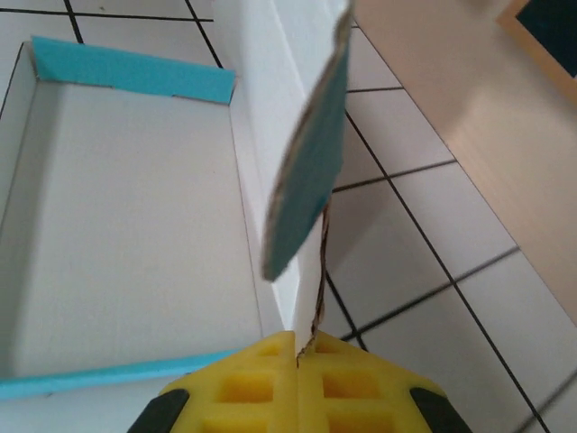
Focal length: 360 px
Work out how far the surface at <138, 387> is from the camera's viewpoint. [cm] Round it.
Roughly 17 cm from the viewpoint.

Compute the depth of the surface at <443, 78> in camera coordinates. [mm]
Looks like 346 mm.

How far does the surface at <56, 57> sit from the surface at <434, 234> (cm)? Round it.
roughly 30 cm

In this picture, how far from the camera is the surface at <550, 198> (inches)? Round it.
Looks like 11 in.

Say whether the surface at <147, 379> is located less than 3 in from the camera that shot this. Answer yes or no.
no

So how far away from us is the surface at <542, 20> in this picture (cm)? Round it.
About 27 cm from the camera.

